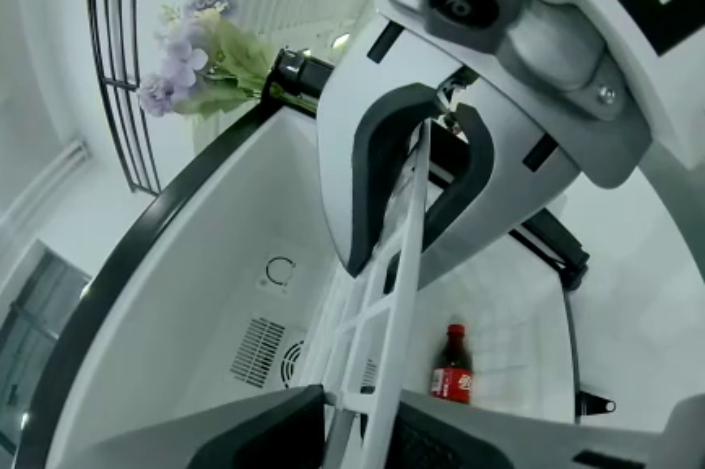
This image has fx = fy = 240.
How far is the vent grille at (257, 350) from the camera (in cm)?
31.9
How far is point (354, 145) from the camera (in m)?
0.090
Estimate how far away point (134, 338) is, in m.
0.116
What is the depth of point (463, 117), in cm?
7.0
